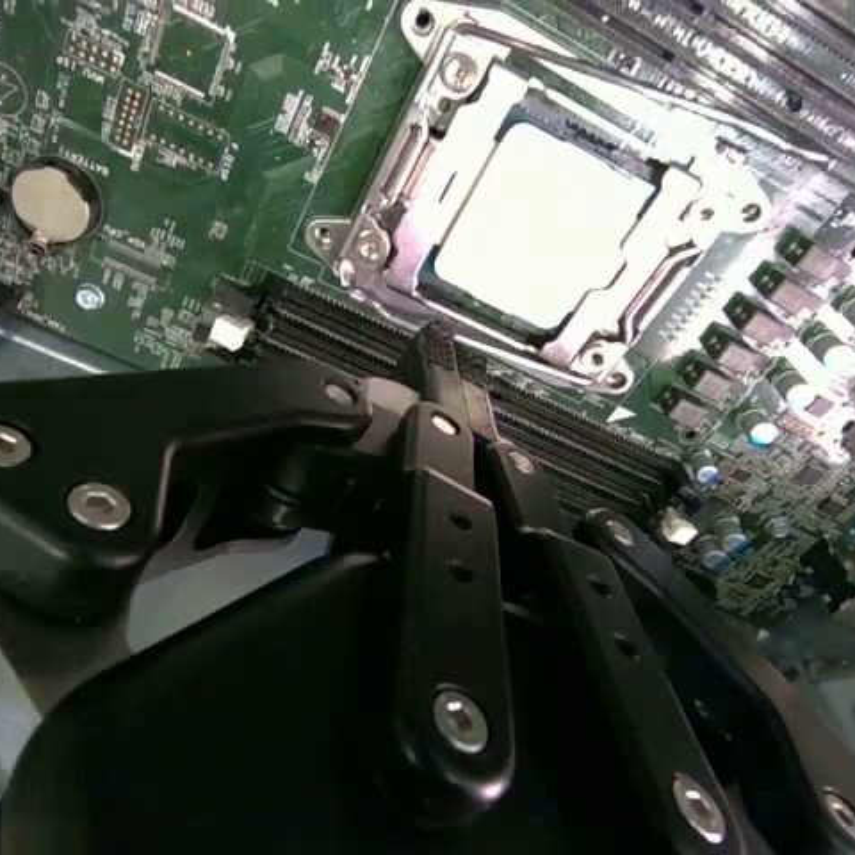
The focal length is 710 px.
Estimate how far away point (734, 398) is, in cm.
20.8
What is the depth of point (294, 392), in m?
0.107
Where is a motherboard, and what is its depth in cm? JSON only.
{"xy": [202, 161], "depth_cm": 17.8}
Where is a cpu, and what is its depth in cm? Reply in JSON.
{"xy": [558, 225], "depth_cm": 17.4}
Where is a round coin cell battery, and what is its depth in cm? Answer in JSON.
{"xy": [52, 202], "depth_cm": 17.9}
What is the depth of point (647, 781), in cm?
6.4
